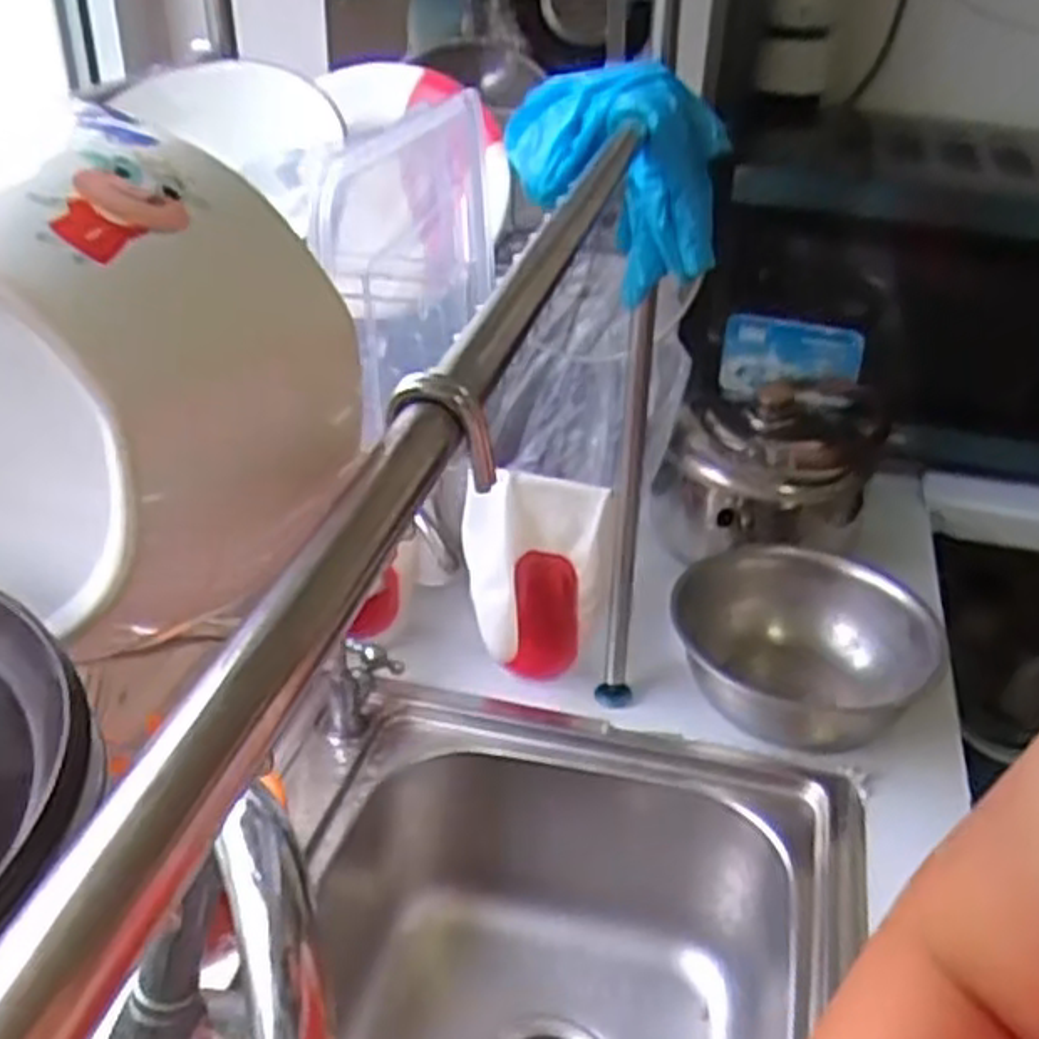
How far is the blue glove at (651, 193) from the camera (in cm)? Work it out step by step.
Edge pixels: (540, 82), (710, 269)
Actual size ≈ 13.0 cm
Apparent size = √((710 − 540)² + (269 − 82)²) = 253 px
Focal length ≈ 1060 px
Distance from the camera = focal length × actual size ÷ apparent size = 1060 × 13.0 ÷ 253 = 54.5 cm
